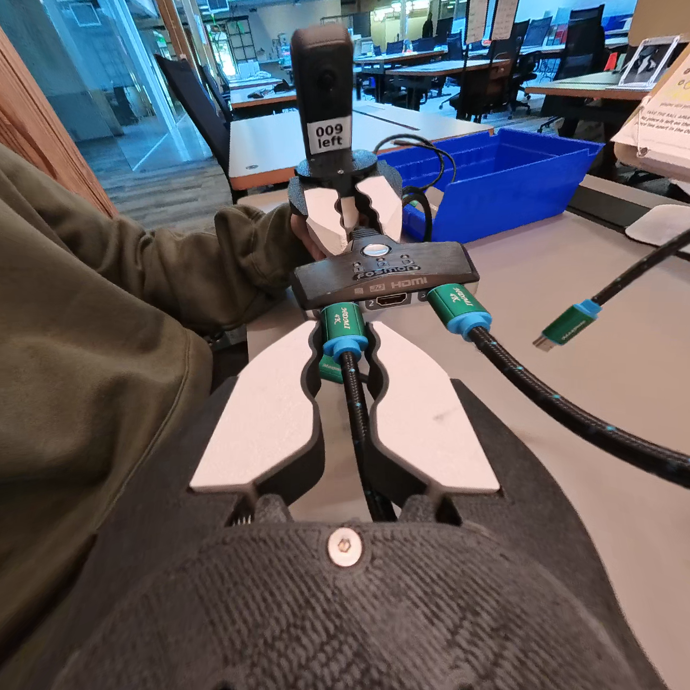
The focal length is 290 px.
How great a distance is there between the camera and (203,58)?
15.076 ft

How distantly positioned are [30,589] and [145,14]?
7466 mm

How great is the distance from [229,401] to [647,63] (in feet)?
7.71

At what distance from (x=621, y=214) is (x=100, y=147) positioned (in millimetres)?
5979

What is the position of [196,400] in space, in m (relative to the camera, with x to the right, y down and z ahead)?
(-0.140, 0.052, 0.273)

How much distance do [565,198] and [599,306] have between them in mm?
441

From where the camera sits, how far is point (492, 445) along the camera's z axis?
0.238ft

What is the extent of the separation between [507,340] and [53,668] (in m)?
0.35

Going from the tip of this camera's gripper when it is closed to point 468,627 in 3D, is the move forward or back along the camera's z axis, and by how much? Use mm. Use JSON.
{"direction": "back", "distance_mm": 103}

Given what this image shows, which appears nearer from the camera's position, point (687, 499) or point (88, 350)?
point (687, 499)

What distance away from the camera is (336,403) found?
278mm

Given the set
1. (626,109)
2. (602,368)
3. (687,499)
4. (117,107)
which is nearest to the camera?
(687,499)

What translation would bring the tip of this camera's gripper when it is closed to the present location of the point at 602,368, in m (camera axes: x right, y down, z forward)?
(0.247, 0.031, 0.133)

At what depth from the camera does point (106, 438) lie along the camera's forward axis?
0.21 metres

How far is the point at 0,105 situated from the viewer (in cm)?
51.2

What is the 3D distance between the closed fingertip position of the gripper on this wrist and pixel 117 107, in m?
6.22

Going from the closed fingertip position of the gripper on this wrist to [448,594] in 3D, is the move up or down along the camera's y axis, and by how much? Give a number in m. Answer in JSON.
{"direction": "down", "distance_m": 0.046}

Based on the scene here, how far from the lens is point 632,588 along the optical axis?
16.9 cm

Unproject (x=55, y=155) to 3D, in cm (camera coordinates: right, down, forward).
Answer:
(-60.5, -39.6, 60.5)

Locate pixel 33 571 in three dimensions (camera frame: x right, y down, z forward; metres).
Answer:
(-0.182, 0.132, 0.169)

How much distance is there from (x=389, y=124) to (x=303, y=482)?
126.2 centimetres

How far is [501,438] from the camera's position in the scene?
7.4 centimetres

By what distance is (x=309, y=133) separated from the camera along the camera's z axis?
9.94 inches

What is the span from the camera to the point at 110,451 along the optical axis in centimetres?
20.6

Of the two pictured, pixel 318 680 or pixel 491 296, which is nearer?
pixel 318 680

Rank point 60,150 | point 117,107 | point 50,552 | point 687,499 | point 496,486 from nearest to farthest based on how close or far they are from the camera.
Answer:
1. point 496,486
2. point 50,552
3. point 687,499
4. point 60,150
5. point 117,107
